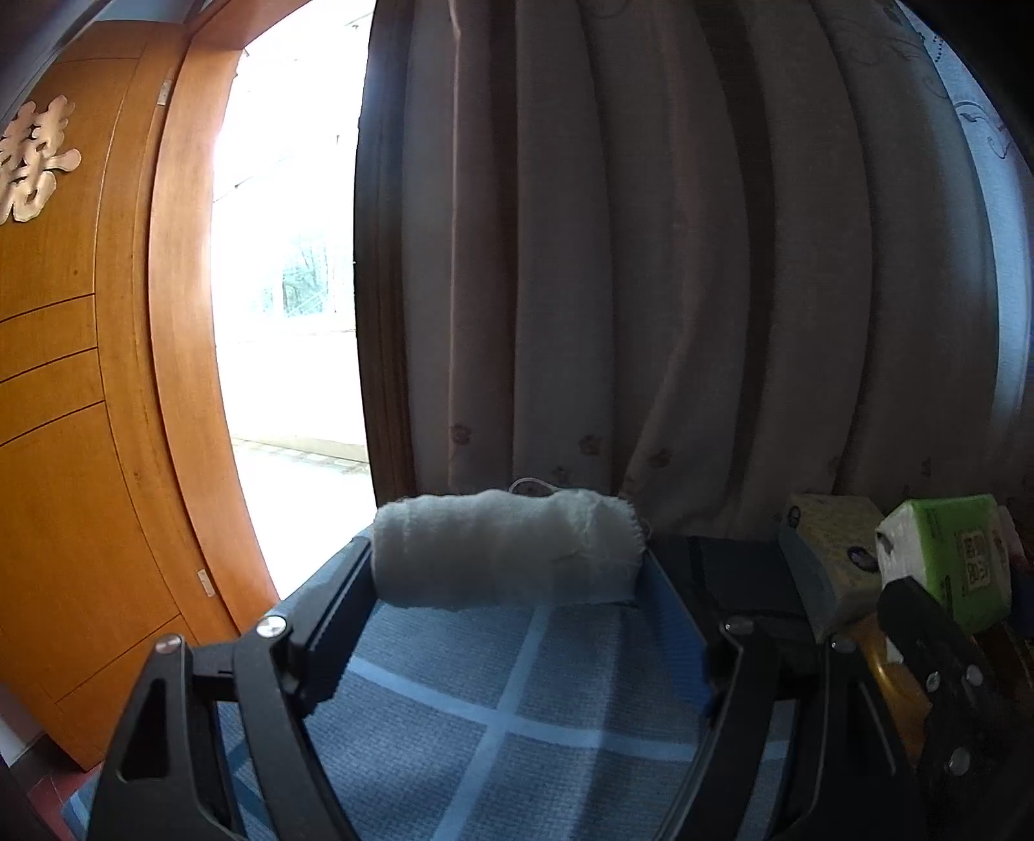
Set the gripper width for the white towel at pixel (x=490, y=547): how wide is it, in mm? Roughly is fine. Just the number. 32
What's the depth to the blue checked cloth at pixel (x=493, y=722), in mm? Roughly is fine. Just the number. 158
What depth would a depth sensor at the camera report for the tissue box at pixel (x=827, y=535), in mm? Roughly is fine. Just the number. 200
